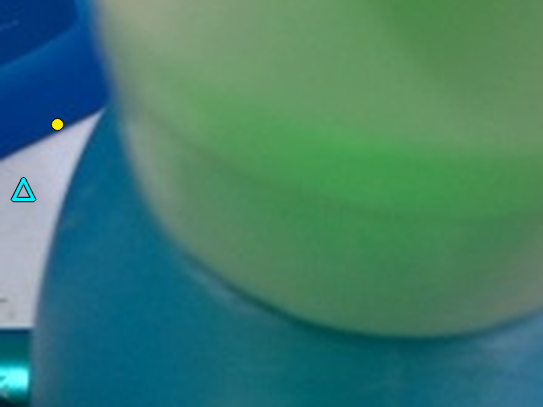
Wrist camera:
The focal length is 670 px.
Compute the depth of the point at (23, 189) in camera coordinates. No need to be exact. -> 27 cm
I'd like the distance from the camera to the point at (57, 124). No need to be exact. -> 28 cm
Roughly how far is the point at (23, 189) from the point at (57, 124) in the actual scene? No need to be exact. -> 3 cm
